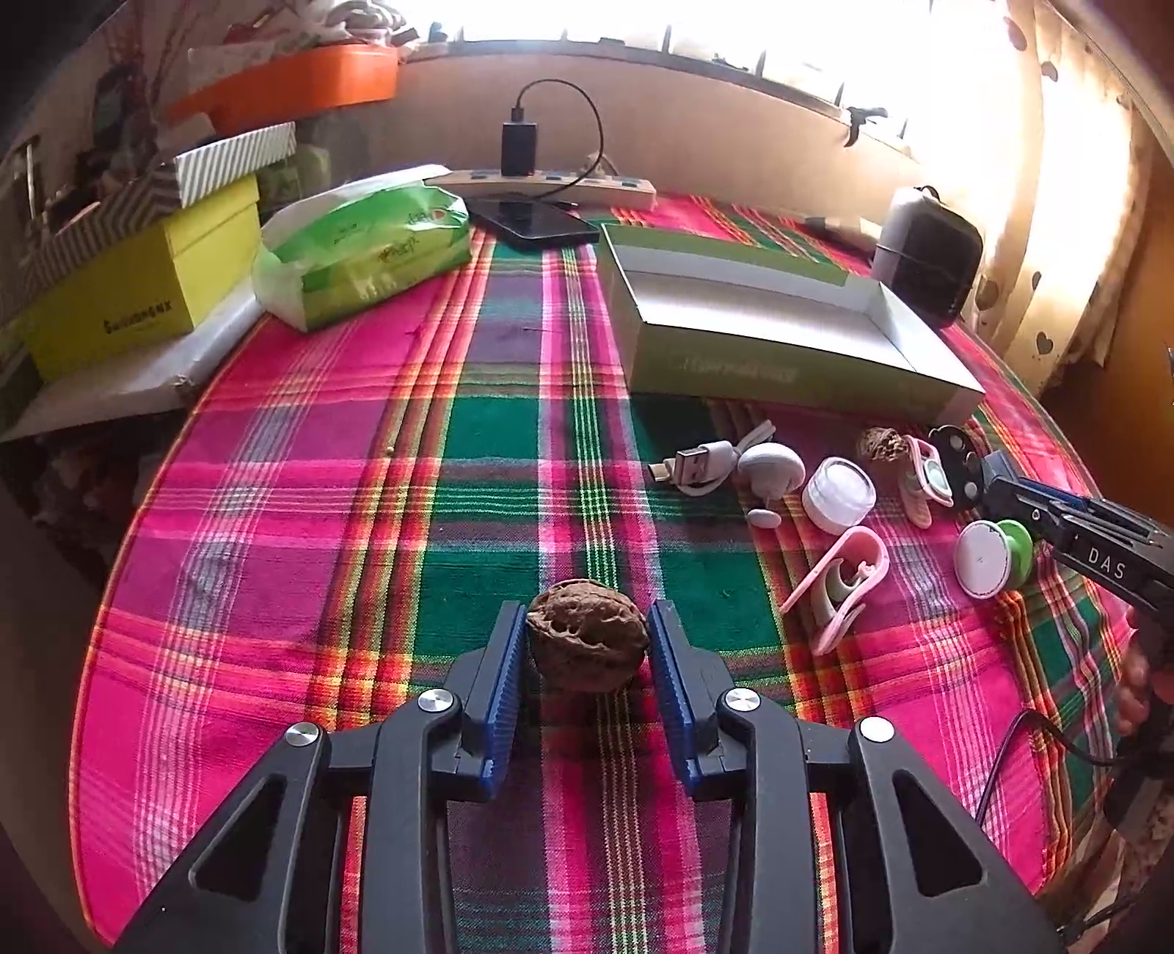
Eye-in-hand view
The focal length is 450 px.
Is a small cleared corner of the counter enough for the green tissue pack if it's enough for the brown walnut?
no

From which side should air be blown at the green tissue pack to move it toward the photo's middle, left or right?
left

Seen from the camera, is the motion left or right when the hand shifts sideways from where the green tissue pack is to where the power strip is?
right

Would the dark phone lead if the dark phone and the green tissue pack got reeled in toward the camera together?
no

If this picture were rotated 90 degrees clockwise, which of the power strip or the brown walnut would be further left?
the brown walnut

